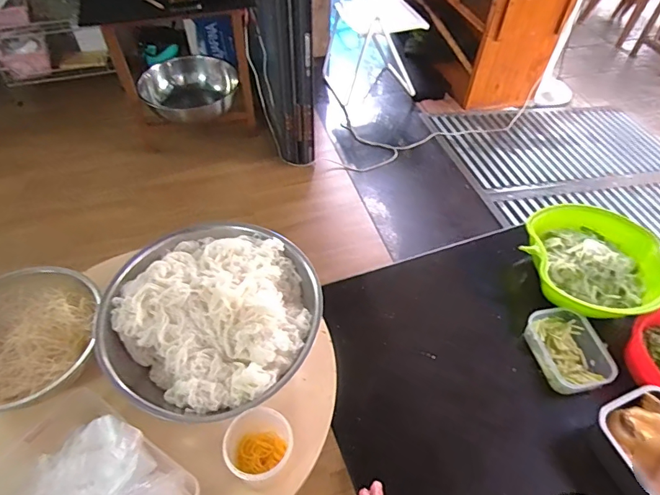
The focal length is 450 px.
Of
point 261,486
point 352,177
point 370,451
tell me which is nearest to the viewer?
point 261,486

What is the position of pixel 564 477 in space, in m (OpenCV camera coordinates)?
(0.372, 0.366, 0.705)

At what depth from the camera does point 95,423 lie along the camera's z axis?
2.080ft

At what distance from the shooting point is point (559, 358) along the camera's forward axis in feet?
2.661

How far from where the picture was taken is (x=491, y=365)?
2.720ft

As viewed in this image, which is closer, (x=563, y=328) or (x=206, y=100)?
(x=563, y=328)

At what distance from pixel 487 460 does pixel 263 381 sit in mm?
403

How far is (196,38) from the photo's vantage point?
2.245 meters

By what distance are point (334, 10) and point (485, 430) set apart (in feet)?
7.293

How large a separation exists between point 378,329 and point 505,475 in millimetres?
320

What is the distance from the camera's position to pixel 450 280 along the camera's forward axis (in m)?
0.894

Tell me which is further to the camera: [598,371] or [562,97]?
[562,97]

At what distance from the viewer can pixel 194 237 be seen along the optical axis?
2.748 feet

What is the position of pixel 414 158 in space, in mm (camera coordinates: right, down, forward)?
(394, -417, 2091)

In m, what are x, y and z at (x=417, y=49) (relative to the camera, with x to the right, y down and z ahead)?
(0.523, -1.177, 2.656)

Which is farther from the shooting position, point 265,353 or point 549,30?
point 549,30

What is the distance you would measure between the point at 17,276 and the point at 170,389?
0.338 metres

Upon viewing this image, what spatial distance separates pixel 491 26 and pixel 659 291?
1667 mm

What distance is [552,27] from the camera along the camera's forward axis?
6.810 ft

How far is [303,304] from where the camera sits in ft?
2.620

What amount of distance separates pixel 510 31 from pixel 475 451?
1.954 meters

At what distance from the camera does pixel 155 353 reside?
719 mm

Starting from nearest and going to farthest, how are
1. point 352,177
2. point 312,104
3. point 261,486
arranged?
point 261,486 → point 312,104 → point 352,177
